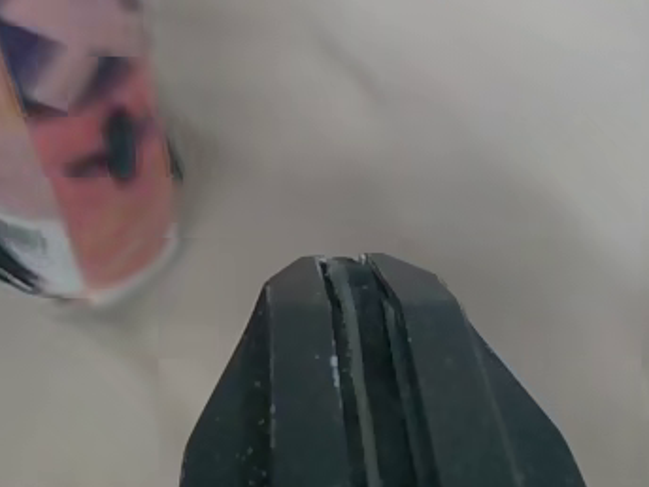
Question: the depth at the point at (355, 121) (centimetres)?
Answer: 31.5 cm.

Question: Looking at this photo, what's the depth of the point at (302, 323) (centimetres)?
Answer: 7.4 cm.

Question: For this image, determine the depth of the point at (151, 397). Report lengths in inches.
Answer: 9.6 in.

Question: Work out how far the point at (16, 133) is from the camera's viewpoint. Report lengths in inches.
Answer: 6.9 in.

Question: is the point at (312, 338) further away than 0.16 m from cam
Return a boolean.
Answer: False

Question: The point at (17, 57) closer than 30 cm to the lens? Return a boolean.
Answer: True

